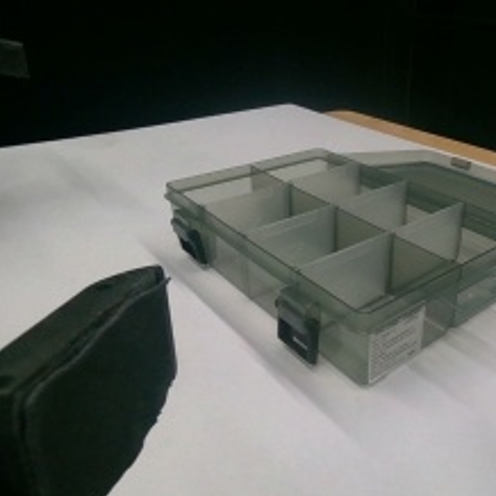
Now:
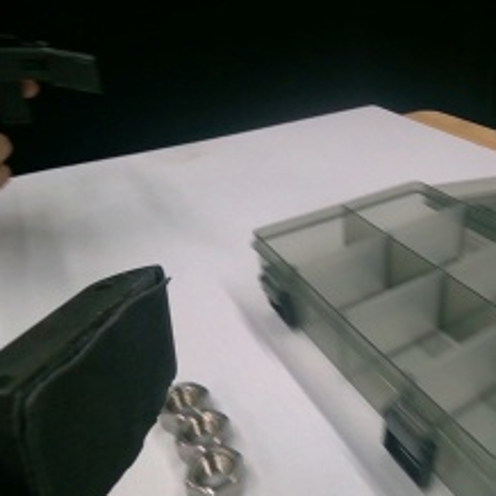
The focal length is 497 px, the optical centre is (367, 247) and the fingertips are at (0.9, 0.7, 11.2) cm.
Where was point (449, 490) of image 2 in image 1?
[332, 364]
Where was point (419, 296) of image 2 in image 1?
[313, 224]
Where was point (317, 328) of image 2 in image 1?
[223, 258]
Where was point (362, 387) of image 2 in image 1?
[263, 302]
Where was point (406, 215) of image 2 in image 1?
[307, 172]
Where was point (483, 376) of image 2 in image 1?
[365, 284]
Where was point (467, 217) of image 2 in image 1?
[362, 174]
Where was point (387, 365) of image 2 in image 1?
[278, 265]
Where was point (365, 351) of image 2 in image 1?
[261, 259]
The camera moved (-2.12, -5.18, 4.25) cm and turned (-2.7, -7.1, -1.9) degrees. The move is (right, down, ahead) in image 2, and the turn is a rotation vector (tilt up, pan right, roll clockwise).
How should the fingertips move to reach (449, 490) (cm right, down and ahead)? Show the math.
In image 1: (332, 364)
Lens distortion: small
Corrected for the turn = (332, 364) rotated by (2.7, 7.1, 1.9) degrees = (390, 339)
Parallax in y = 339 - 490 = -151 px
Pixels from centre = 339 - 247 = 92 px
Depth = (focal length * move down - pixels from centre * move ahead) / parallax = (497 * (-5.18) - 92 * 4.25) / (-151) = (-2574.46 - 391) / (-151) = -2965.46 / (-151) = 19.6 cm
Right of the camera = (x - centre x) * depth / focal length = (449 - 367) * 19.6 / 497 = 3.2 cm
Down from the camera = (y - centre y) * depth / focal length = (490 - 247) * 19.6 / 497 = 9.6 cm
Offset = (right, down, depth) - fingertips = (3.2, 9.6, 19.6) - (0.9, 0.7, 11.2) = (2.3, 8.9, 8.4) cm
Would the fingertips close on that exact spot? no
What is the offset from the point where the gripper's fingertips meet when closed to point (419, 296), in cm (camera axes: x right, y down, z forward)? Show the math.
In image 1: (313, 224)
Lens distortion: small
Corrected for the turn = (313, 224) rotated by (2.7, 7.1, 1.9) degrees = (376, 200)
Parallax in y = 200 - 296 = -96 px
Pixels from centre = 200 - 247 = -47 px
Depth = (focal length * move down - pixels from centre * move ahead) / parallax = (497 * (-5.18) - (-47) * 4.25) / (-96) = (-2574.46 - (-199.75)) / (-96) = -2374.71 / (-96) = 24.7 cm
Right of the camera = (x - centre x) * depth / focal length = (419 - 367) * 24.7 / 497 = 2.6 cm
Down from the camera = (y - centre y) * depth / focal length = (296 - 247) * 24.7 / 497 = 2.4 cm
Offset = (right, down, depth) - fingertips = (2.6, 2.4, 24.7) - (0.9, 0.7, 11.2) = (1.7, 1.7, 13.5) cm
Would the fingertips close on that exact spot? no
